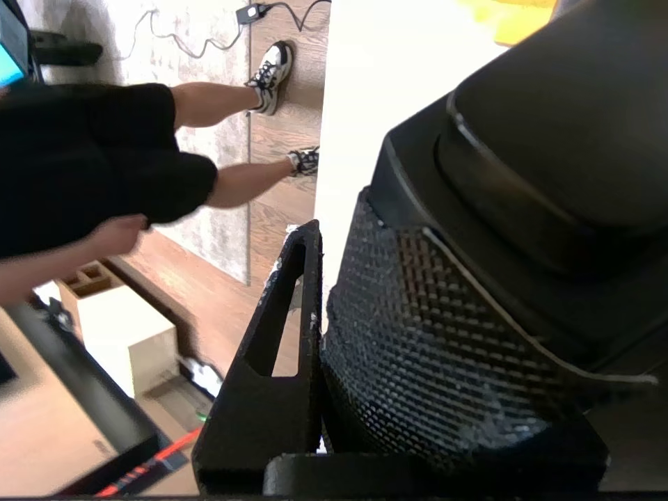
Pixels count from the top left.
distance from point x=217, y=335 to point x=177, y=462, in centimetres? Spell it out. -> Sixty-seven centimetres.
distance from point x=247, y=303 to point x=113, y=351, in centimetres? Spell it out. -> Eighty-four centimetres.
distance from point x=49, y=324 to point x=1, y=332, in centimetres? Spell it out. -> Twenty-six centimetres.
Point x=230, y=65 is how far from the camera, in centimetres? Spell it out. -> One hundred seventy-eight centimetres.
Which one's further back, point x=113, y=351 or point x=1, y=332? -> Point x=1, y=332.
